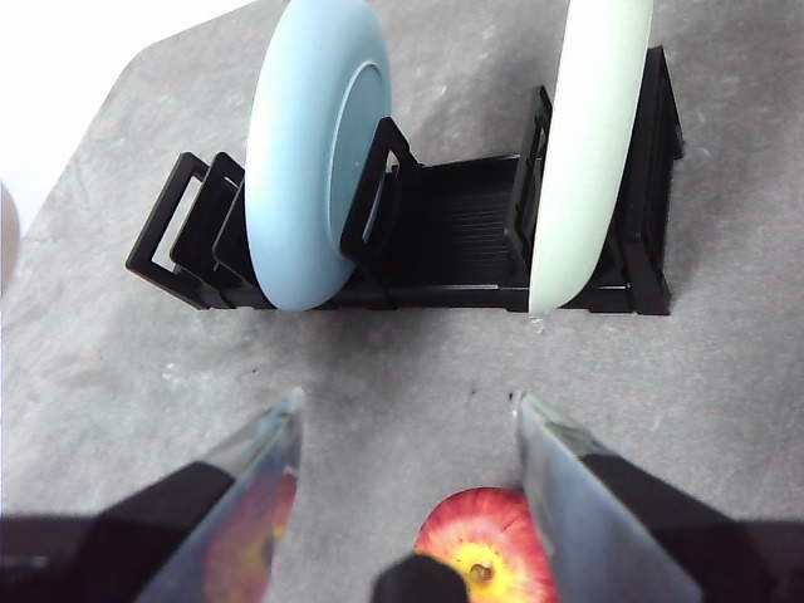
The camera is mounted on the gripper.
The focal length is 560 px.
**offset fingertips→the apple at x=484, y=553, gripper frame, all three axes
Answer in a sentence.**
The fingertips will meet the apple at x=484, y=553 after a gripper-frame move of 3.1 cm right, 11.3 cm down and 6.8 cm forward.

